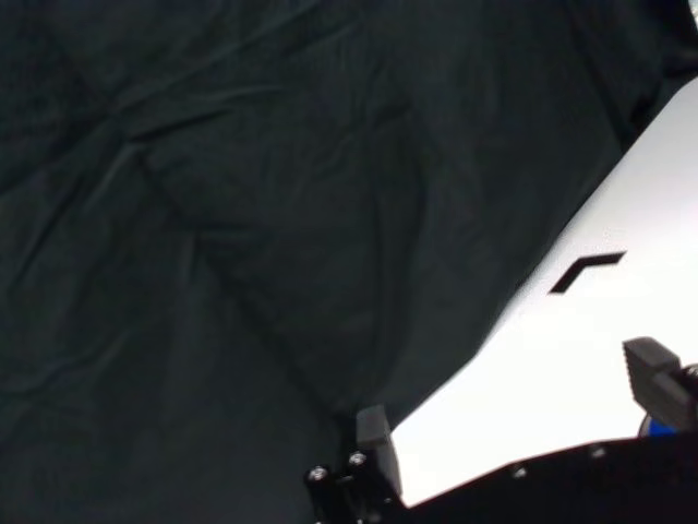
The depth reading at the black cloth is 39.5 centimeters.
